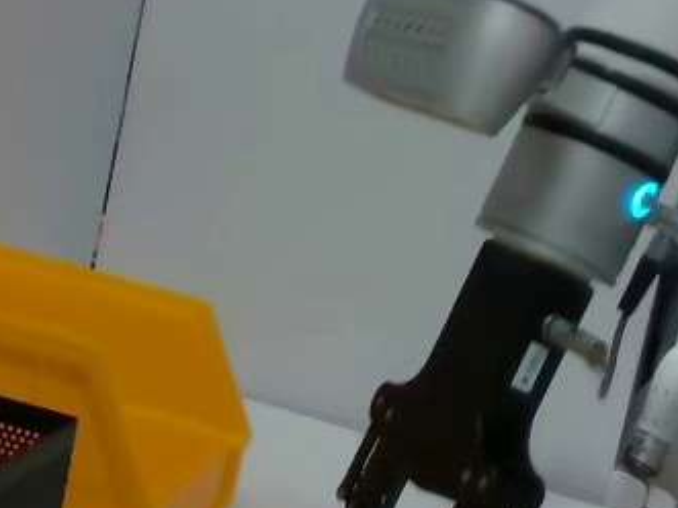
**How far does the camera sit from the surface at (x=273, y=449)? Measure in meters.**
~0.804 meters

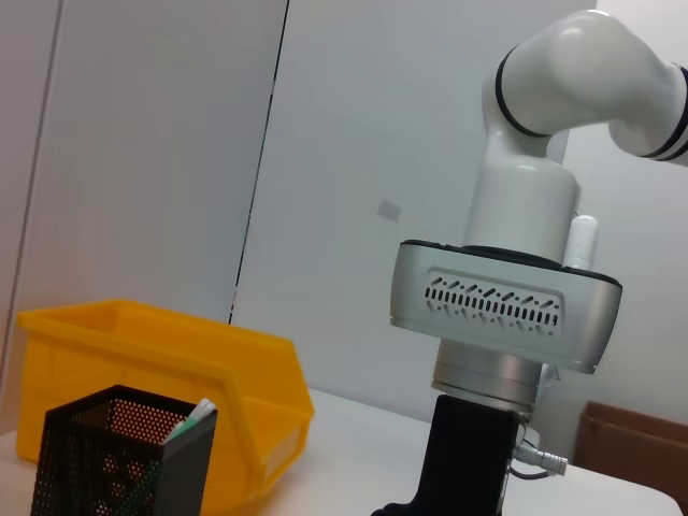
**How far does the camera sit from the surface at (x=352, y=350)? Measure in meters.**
~0.889 meters

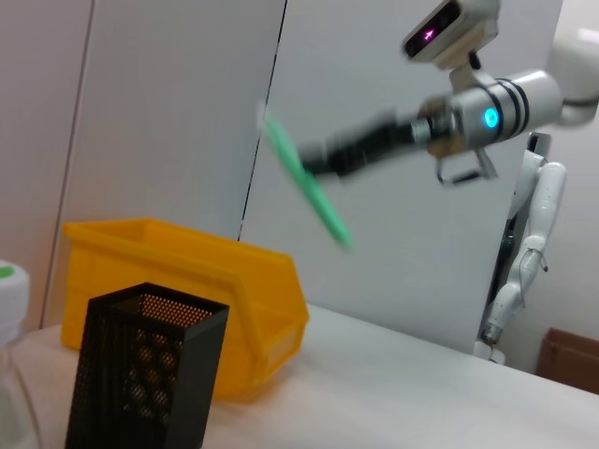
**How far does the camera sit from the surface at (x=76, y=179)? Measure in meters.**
~0.573 meters

